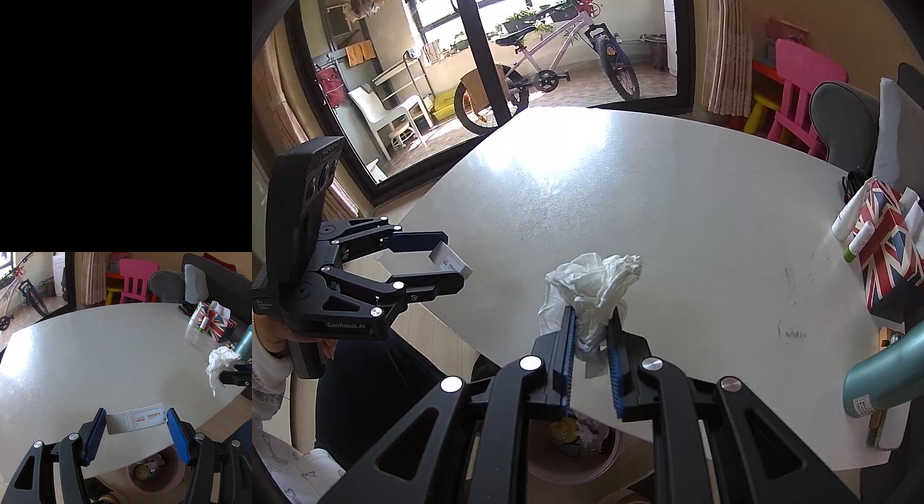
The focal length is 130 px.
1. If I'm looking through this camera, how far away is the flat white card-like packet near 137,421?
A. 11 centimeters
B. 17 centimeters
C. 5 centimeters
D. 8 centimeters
A
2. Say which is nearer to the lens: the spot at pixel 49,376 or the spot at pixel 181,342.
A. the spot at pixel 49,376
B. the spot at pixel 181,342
A
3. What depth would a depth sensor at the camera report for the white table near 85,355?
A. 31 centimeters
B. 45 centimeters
A
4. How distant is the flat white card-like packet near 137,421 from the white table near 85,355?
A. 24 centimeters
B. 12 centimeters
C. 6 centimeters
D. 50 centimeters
A
